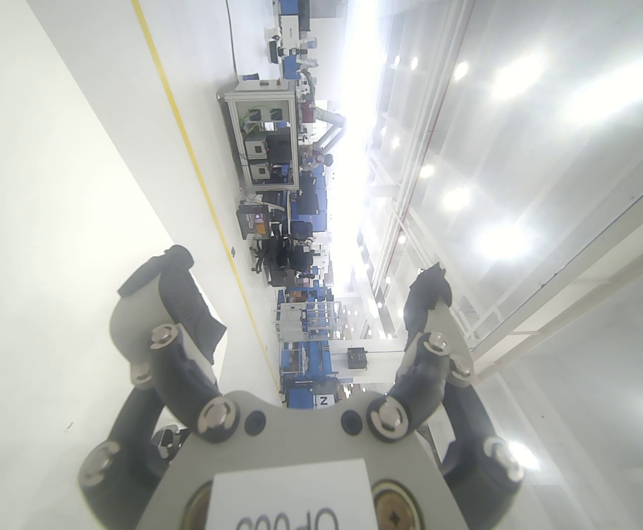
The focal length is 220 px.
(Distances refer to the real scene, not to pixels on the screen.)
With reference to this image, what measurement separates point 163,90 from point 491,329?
6.10m

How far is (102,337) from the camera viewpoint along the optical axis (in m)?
0.37

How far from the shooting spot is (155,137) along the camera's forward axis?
5.005 feet

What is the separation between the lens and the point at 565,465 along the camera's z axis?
360.8cm

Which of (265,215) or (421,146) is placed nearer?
(265,215)

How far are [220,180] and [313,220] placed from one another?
1.88 metres

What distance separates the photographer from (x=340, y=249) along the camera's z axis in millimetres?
6850

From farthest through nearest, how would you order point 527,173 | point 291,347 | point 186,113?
point 291,347 > point 527,173 > point 186,113

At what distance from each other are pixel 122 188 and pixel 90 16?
57.81 inches

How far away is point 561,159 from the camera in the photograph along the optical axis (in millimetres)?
2873

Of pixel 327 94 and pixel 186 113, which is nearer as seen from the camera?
pixel 186 113

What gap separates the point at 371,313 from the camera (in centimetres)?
745.6

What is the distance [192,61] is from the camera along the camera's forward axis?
2.04 m

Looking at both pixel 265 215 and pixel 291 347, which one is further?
pixel 291 347

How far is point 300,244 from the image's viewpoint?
4.40m

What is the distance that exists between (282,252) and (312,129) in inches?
82.21

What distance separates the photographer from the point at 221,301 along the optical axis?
8.298 ft

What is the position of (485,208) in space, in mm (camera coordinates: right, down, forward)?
(3192, -1003, 4069)

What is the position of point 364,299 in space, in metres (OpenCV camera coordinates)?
(1.824, 1.209, 7.373)

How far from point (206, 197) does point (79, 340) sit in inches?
84.46

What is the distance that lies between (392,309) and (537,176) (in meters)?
4.99

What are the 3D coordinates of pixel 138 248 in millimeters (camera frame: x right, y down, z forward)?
(-344, -29, 451)

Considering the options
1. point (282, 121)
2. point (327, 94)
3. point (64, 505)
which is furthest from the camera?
point (327, 94)
